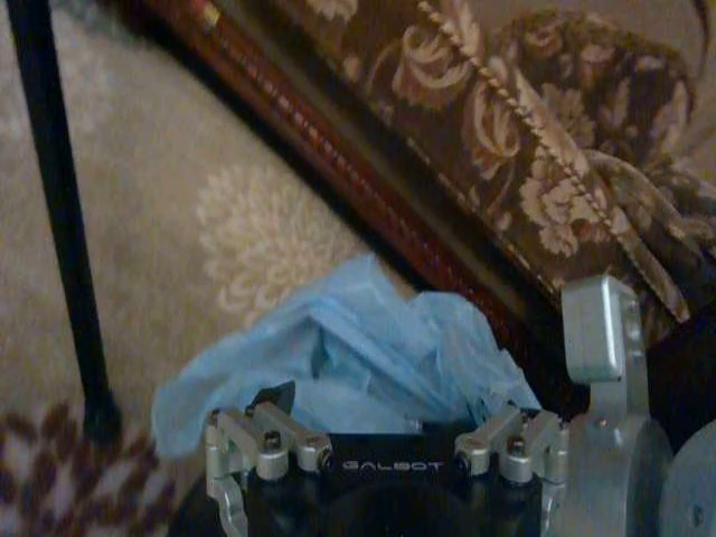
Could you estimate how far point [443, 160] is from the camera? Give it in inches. 29.0
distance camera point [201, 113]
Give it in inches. 31.9
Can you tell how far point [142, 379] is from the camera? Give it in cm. 45.9
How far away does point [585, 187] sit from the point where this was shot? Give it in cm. 77.7
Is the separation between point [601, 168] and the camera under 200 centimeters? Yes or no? yes
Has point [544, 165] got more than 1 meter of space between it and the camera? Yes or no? no
